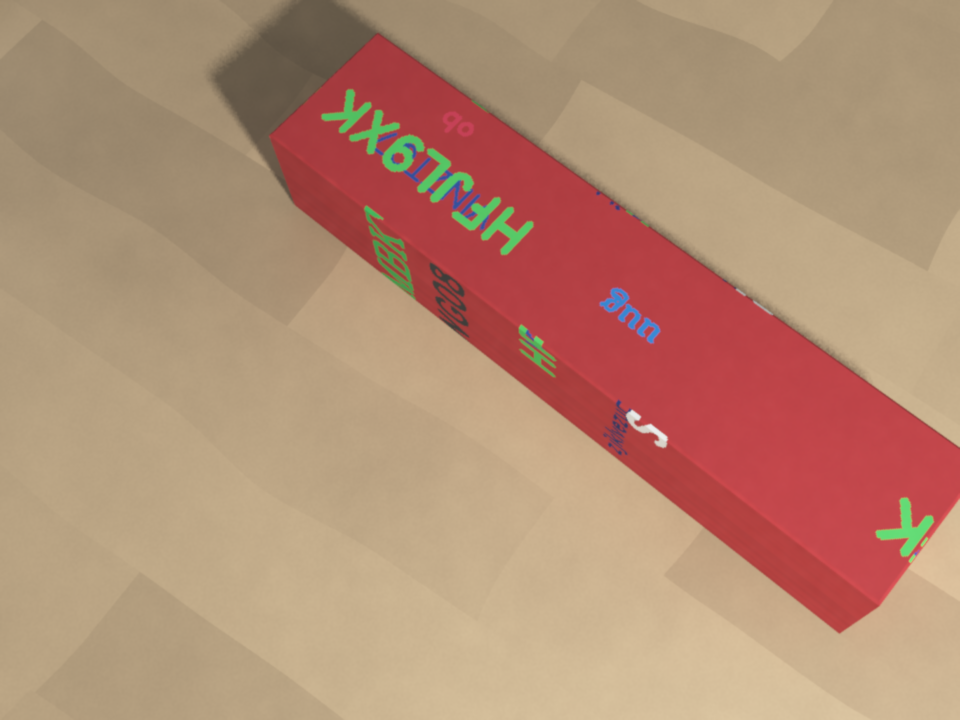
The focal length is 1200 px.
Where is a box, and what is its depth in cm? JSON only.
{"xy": [623, 333], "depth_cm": 28.3}
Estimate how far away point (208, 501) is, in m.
0.312
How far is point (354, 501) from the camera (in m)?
0.310
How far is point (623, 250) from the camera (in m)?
0.291
